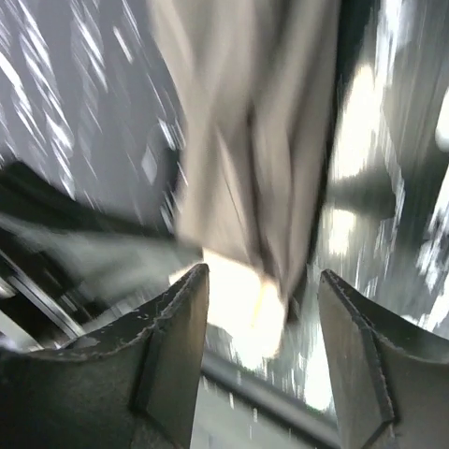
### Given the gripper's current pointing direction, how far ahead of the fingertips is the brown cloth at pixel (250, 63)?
6.8 centimeters ahead.

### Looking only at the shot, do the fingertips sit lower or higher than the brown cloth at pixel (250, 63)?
In the shot, the fingertips appear lower than the brown cloth at pixel (250, 63).

